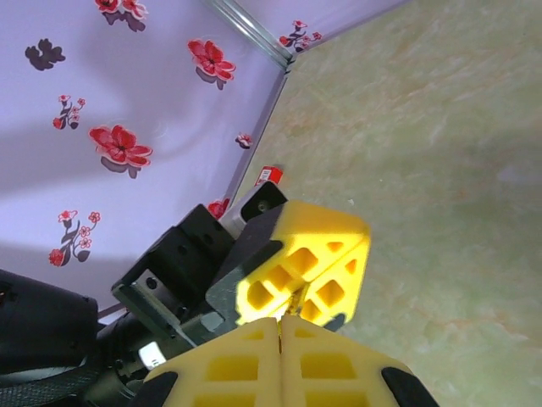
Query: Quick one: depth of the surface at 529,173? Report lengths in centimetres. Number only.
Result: 28.2
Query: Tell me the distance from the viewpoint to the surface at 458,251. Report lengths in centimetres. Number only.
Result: 29.9
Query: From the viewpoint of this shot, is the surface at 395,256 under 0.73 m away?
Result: Yes.
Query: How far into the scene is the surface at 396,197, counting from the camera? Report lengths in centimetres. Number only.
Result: 37.7
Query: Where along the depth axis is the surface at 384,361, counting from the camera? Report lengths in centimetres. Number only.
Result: 6.6
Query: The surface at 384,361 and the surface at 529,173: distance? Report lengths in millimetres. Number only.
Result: 300
